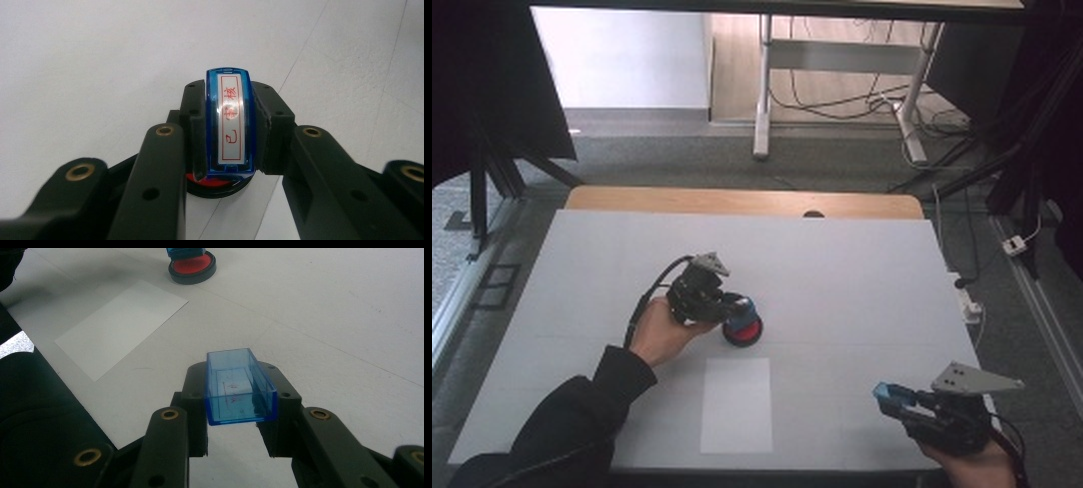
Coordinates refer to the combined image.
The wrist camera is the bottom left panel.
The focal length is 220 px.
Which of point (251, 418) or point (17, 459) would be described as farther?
point (17, 459)

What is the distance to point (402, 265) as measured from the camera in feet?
0.849

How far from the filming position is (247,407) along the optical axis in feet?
0.248

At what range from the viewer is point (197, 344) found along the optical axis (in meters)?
0.238

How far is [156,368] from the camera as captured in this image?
0.227 m

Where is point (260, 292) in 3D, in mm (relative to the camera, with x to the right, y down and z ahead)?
(61, -93, 270)

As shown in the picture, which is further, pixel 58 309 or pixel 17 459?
pixel 58 309

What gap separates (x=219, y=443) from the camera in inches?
6.88

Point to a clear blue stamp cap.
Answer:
[239,386]

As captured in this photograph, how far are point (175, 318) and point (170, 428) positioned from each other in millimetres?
219

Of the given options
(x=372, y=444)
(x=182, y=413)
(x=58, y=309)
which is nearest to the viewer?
(x=182, y=413)

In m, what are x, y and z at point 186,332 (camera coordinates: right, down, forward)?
(-0.029, -0.040, 0.250)

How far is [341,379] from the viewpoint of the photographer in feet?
0.622

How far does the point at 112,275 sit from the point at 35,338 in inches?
5.70

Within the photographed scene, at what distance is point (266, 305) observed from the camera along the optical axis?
0.838ft

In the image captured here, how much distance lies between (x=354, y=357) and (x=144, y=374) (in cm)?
20.4

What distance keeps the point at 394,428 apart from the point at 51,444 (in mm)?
283

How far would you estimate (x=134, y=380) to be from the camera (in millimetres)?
223
